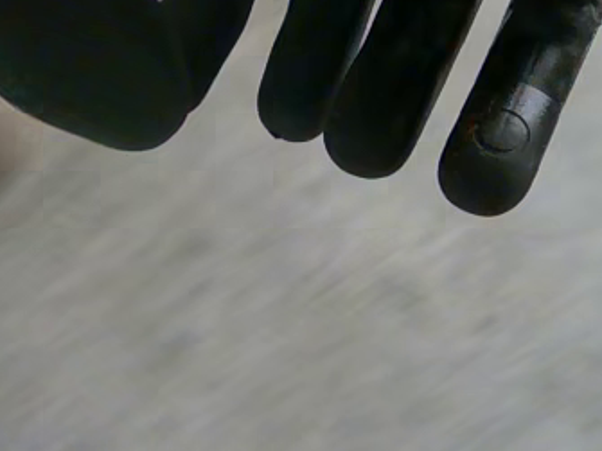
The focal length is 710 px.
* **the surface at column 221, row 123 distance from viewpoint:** 62.8 centimeters
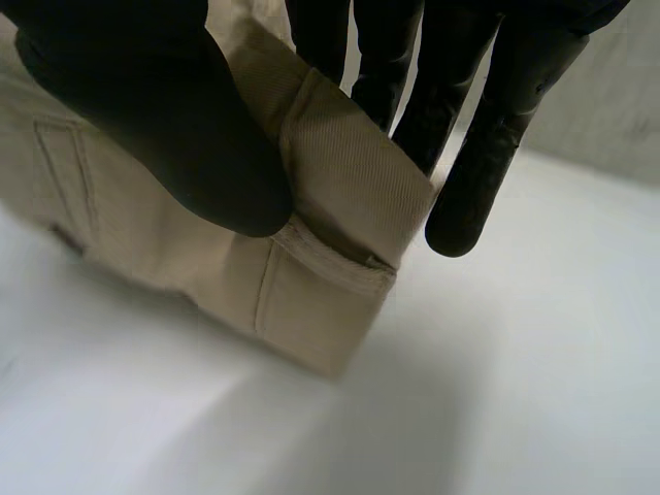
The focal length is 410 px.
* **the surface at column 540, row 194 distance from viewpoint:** 50.5 centimeters
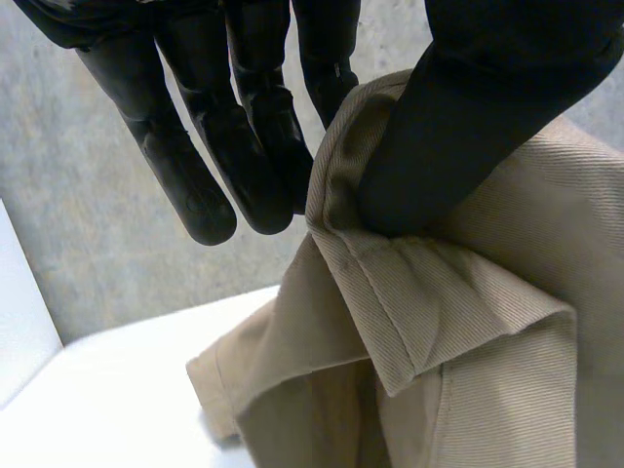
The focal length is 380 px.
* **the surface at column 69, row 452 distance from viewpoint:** 38.9 centimeters
